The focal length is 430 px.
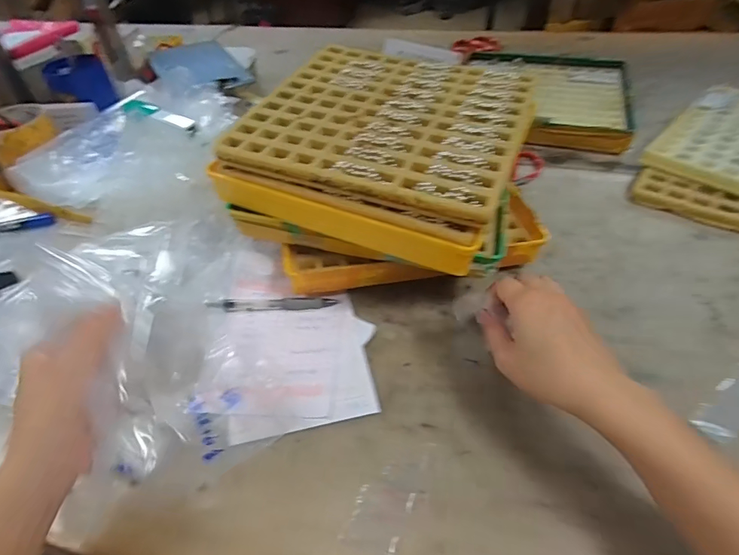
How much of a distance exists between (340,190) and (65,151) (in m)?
0.43

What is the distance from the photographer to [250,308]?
1.421ft

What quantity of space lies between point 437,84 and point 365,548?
44.4 centimetres

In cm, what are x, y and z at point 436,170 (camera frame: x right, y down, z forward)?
(5.5, -9.1, 36.8)

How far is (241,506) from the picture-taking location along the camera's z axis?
1.008 feet

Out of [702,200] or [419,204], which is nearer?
[419,204]

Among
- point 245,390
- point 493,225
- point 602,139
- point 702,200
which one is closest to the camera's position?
point 245,390

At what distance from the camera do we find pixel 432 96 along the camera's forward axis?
0.46m

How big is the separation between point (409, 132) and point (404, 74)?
0.424 feet

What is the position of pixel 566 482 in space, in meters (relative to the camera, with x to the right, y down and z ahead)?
(0.142, 0.149, 0.326)

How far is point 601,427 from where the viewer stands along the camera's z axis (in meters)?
0.28

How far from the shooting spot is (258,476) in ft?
1.05

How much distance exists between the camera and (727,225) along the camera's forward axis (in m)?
0.53

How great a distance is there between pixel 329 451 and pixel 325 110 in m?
0.33

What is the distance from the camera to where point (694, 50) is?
916 millimetres

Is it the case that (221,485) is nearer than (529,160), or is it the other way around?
(221,485)

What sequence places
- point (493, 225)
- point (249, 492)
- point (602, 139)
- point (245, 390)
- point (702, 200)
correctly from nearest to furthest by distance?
point (249, 492), point (245, 390), point (493, 225), point (702, 200), point (602, 139)

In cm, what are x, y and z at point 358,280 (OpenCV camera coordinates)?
(-1.3, 0.3, 43.5)

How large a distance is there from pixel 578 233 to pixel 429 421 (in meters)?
0.31

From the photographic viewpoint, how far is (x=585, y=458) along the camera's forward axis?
335mm

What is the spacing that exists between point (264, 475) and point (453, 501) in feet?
0.47

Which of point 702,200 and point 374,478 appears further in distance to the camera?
point 702,200

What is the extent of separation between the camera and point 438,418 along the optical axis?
362 mm
